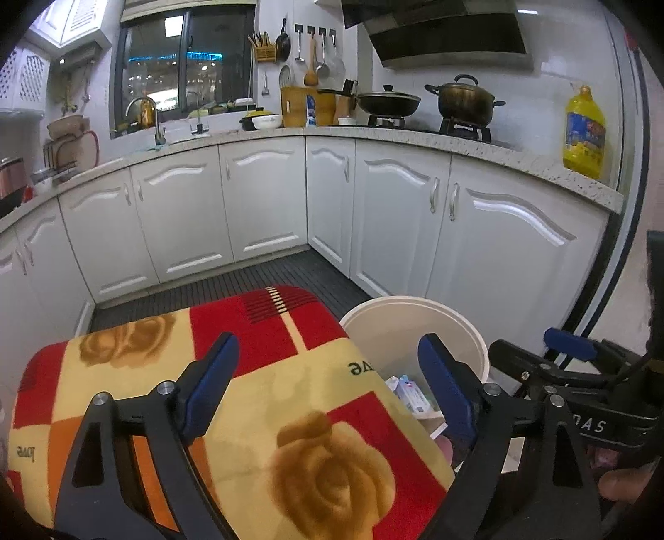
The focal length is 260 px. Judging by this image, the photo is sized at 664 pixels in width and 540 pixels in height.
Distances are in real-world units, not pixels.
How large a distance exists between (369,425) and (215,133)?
1.73 meters

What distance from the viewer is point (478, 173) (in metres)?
0.53

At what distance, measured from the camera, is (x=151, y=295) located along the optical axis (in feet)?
3.92

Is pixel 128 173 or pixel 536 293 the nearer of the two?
pixel 536 293

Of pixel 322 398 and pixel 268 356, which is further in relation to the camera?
pixel 268 356

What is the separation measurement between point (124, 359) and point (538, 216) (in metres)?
0.81

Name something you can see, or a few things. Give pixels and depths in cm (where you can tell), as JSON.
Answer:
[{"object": "yellow oil bottle", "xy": [583, 133]}, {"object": "bin", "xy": [373, 320], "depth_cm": 49.1}]

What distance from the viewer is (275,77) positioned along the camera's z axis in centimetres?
140.4

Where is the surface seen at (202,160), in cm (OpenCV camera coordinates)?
(-60.7, -53.6, 104.4)

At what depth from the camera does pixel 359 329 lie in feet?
1.57

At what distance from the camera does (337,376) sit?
0.26 metres

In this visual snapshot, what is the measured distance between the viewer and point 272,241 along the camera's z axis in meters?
1.46

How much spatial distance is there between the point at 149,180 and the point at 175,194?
159 mm

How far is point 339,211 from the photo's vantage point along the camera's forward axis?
46.17 inches

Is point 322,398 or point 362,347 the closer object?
point 322,398

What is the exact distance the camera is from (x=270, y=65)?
134.4cm

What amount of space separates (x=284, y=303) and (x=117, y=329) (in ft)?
0.94

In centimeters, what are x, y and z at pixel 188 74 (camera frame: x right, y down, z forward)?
(-100.0, -140.5, 120.2)
